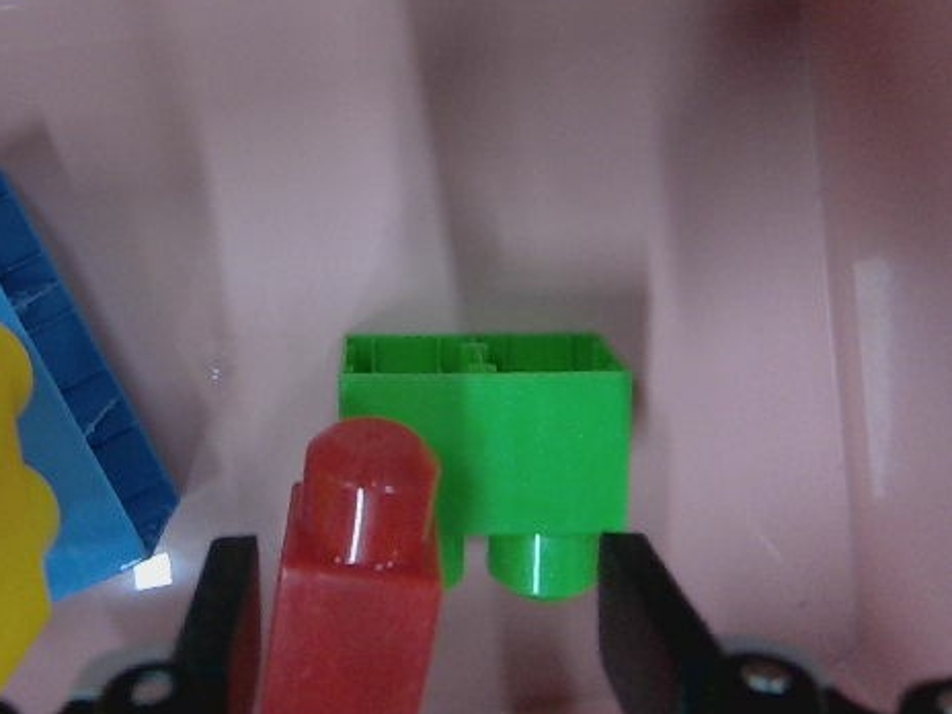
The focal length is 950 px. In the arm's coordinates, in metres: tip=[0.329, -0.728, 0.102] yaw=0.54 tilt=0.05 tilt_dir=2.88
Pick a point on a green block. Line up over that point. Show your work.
Green block: at (524, 415)
Going straight down, the gripper lands at: (423, 528)
Error right in the picture ≈ 0.024 m
Error up in the picture ≈ 0.013 m
Picture right, in the arm's axes = (cos(yaw), sin(yaw)) = (cos(0.54), sin(0.54)) = (0.858, 0.514)
Picture up, in the arm's axes = (-sin(yaw), cos(yaw)) = (-0.514, 0.858)
Move = error right × picture right + error up × picture up = 0.024 × (0.858, 0.514) + 0.013 × (-0.514, 0.858) = (0.014, 0.023) m
Goal = tip + move = (0.329, -0.728) + (0.014, 0.023) = (0.343, -0.705) m
Length of the move = √(0.014² + 0.023²) = 0.027 m
Lined up already (within 0.02 m)? 0.027 ≥ 0.02, so no
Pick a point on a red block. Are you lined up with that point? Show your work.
Red block: at (355, 614)
Going straight down, the gripper lands at: (423, 528)
Error right in the picture ≈ -0.013 m
Error up in the picture ≈ -0.014 m
Picture right, in the arm's axes = (cos(yaw), sin(yaw)) = (cos(0.54), sin(0.54)) = (0.858, 0.514)
Picture up, in the arm's axes = (-sin(yaw), cos(yaw)) = (-0.514, 0.858)
Move = error right × picture right + error up × picture up = -0.013 × (0.858, 0.514) + (-0.014) × (-0.514, 0.858) = (-0.004, -0.019) m
Goal = tip + move = (0.329, -0.728) + (-0.004, -0.019) = (0.325, -0.747) m
Length of the move = √((-0.004)² + (-0.019)²) = 0.019 m
Lined up (within 0.02 m)? 0.019 < 0.02, so yes
